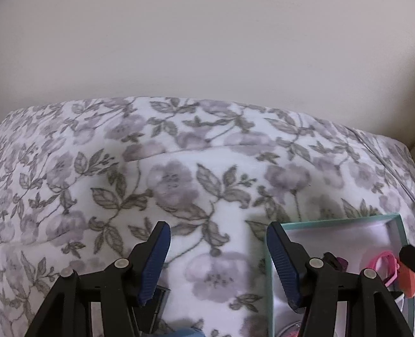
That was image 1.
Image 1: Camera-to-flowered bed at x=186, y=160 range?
Seen from the camera, the flowered bed at x=186, y=160 lies at a depth of 27.0 cm.
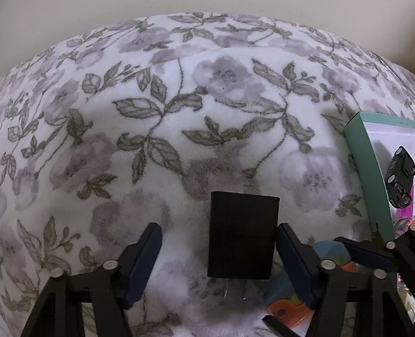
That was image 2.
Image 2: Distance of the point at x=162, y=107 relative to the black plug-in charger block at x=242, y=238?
The distance separating the black plug-in charger block at x=242, y=238 and the point at x=162, y=107 is roughly 13.3 cm.
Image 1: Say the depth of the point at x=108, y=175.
From the lens, the point at x=108, y=175 is about 25.8 cm away.
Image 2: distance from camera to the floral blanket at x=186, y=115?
In camera coordinates, the floral blanket at x=186, y=115 has a depth of 17.0 cm.
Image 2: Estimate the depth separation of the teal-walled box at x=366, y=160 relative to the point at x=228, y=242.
With the point at x=228, y=242 set to zero depth, the teal-walled box at x=366, y=160 sits at 2.8 cm.
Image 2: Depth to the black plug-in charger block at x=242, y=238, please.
From the look of it, the black plug-in charger block at x=242, y=238 is 10.6 cm from the camera.
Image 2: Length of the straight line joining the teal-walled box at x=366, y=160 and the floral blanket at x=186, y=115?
Measured point to point, the teal-walled box at x=366, y=160 and the floral blanket at x=186, y=115 are 16.9 cm apart.
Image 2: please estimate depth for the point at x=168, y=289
Relative to the camera, the point at x=168, y=289 sits at a depth of 11.6 cm.
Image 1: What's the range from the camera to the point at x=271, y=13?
From the look of it, the point at x=271, y=13 is 22.9 cm from the camera.
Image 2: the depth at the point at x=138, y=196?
Relative to the camera, the point at x=138, y=196 sits at a depth of 14.3 cm.
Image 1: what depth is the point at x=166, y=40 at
The range from the camera to the point at x=166, y=40 is 29.0 cm.
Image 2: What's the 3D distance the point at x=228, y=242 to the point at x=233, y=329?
The segment joining the point at x=228, y=242 and the point at x=233, y=329 has a length of 7.2 cm.
